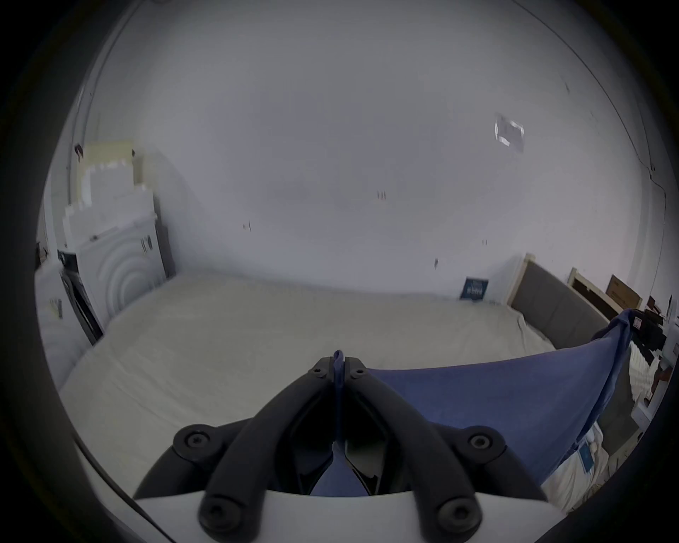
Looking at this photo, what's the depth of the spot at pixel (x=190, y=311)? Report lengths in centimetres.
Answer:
66
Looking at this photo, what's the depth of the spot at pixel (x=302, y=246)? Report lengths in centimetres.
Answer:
97
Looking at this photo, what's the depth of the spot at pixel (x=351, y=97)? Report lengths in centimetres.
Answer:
65
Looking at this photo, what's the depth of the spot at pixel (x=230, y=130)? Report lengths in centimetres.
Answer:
72
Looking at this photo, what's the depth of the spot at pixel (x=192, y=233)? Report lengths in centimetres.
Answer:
96
